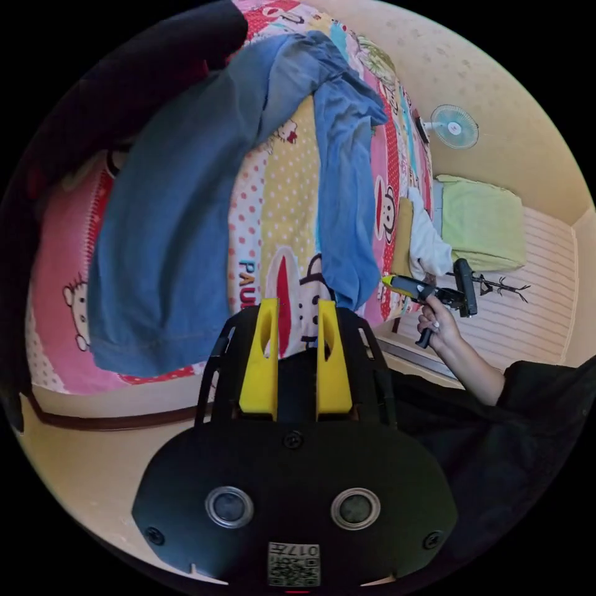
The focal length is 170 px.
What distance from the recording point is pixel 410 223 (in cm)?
61.9

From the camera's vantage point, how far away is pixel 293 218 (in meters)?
0.30

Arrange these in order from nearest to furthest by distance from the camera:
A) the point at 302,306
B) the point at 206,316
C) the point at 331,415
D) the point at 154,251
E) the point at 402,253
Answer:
the point at 331,415 → the point at 154,251 → the point at 206,316 → the point at 302,306 → the point at 402,253

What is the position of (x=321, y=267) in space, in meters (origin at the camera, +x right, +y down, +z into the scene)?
(0.046, -0.083, 0.379)

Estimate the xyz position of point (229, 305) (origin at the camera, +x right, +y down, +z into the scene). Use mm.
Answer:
(-111, 1, 257)

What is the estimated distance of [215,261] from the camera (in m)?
0.22

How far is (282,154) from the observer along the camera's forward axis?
250 millimetres

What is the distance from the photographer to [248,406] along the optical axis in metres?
0.06

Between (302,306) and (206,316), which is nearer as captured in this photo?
(206,316)

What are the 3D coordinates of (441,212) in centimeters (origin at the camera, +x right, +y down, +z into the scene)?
(171.9, -113.4, 155.1)

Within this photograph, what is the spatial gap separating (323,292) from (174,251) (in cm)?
30.1

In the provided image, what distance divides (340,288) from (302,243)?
144 mm

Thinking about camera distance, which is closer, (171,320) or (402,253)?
(171,320)

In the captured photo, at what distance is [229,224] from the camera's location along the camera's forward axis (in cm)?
23.1

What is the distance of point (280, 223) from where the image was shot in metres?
0.29

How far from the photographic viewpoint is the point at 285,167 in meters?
0.26

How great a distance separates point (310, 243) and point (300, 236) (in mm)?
31

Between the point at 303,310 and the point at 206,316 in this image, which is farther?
the point at 303,310

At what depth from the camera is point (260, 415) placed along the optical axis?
6.1cm

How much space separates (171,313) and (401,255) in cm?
77.5

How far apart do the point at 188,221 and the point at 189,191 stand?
0.135 feet

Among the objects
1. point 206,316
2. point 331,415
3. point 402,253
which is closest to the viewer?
point 331,415

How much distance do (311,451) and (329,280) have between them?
366mm
